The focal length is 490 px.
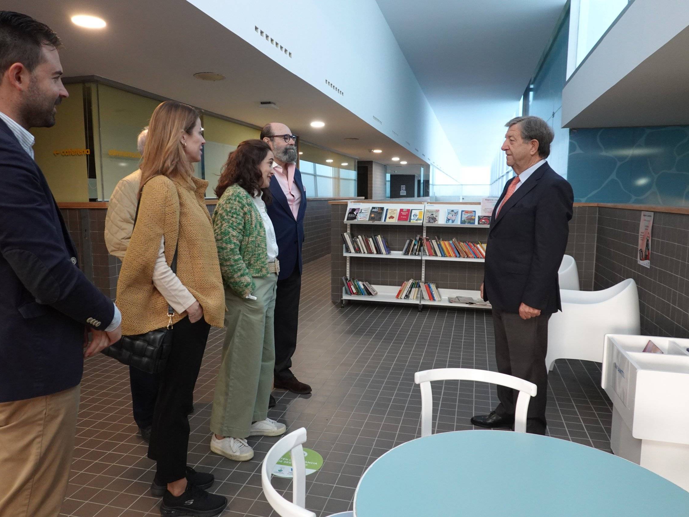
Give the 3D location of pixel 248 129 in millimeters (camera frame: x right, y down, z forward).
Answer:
(-1715, -2303, 8762)

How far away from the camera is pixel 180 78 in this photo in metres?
5.31

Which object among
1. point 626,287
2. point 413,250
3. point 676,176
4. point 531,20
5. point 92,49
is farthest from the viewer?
point 531,20

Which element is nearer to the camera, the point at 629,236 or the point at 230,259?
the point at 230,259

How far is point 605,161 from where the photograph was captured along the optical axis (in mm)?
7537

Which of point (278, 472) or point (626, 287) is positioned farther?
point (626, 287)

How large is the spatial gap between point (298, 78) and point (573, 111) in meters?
3.72

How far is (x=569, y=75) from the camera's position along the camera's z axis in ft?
23.6

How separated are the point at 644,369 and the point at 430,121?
53.5 ft

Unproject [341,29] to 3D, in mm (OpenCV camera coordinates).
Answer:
(-38, -3164, 6842)

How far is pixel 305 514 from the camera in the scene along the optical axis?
3.41 ft

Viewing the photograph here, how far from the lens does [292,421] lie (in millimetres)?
2983

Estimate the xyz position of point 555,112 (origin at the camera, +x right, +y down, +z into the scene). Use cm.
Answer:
(348, -240, 824)

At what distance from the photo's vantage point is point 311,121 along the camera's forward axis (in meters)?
8.30

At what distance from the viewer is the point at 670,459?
7.21 feet

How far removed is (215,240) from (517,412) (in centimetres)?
149

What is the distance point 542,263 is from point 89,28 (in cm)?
364

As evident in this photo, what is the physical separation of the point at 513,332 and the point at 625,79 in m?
3.30

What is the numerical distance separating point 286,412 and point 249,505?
966 millimetres

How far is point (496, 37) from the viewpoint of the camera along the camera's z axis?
9889 millimetres

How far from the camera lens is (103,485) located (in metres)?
2.27

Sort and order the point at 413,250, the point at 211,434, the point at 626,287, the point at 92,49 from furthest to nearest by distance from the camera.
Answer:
1. the point at 413,250
2. the point at 92,49
3. the point at 626,287
4. the point at 211,434

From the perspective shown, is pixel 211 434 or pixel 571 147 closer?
pixel 211 434
